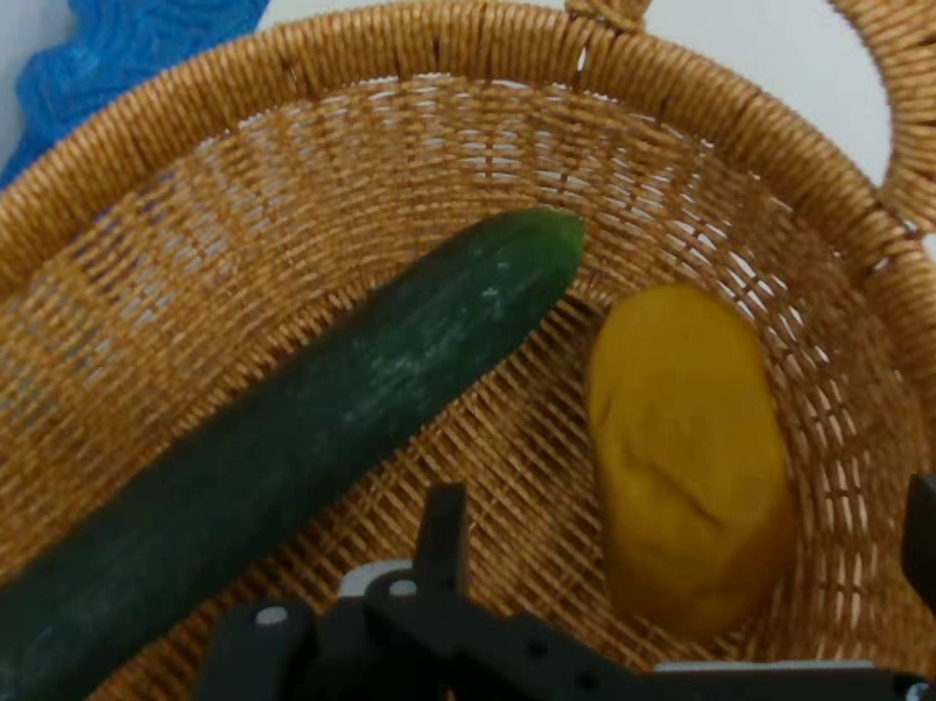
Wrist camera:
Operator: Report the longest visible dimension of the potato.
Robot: I'd guess 91 millimetres.
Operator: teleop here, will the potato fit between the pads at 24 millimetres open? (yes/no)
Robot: no
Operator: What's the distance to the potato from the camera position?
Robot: 237 millimetres from the camera.
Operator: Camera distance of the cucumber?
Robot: About 259 millimetres.
